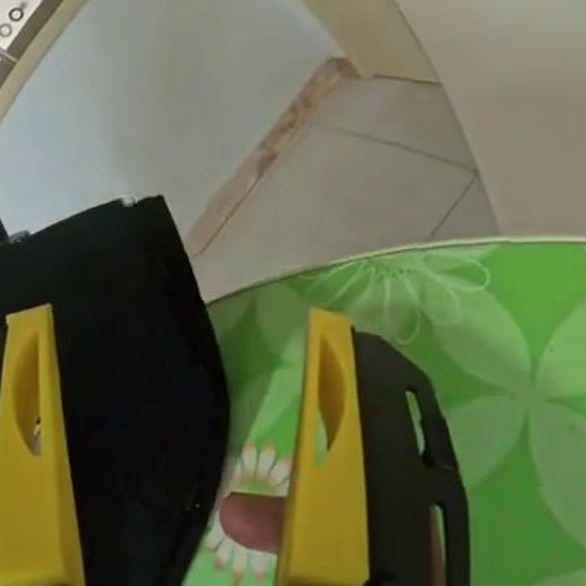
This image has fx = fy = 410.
How far is it from the surface at (69, 79) over to the surface at (105, 89)?
(A) 0.76 meters (B) 0.36 meters (C) 0.17 meters (D) 0.08 meters
Answer: (C) 0.17 meters
How far is it from the surface at (477, 500) over to the surface at (60, 89)?
(A) 1.01 meters (B) 0.27 meters (C) 0.52 meters (D) 1.96 meters
Answer: (D) 1.96 meters
How far is it from the surface at (45, 59) over to the surface at (537, 289)?
(A) 1.92 meters (B) 1.14 meters (C) 5.48 meters (D) 3.25 meters
Answer: (A) 1.92 meters
How do the surface at (69, 79) and the surface at (537, 289) compare, which is closer to the camera?
(A) the surface at (537, 289) (B) the surface at (69, 79)
Answer: (A) the surface at (537, 289)
The surface at (60, 89) is how far from the camera?
(A) 3.08 meters (B) 1.48 meters
Answer: (B) 1.48 meters
How far off is the surface at (477, 500) from whoever took this picture?
(A) 0.37 meters (B) 0.26 meters (C) 0.13 meters (D) 0.18 meters
Answer: (D) 0.18 meters
what is distance of the surface at (347, 279) to the camera
(A) 0.08 meters (B) 0.15 meters (C) 0.30 meters (D) 0.04 meters
Answer: (C) 0.30 meters
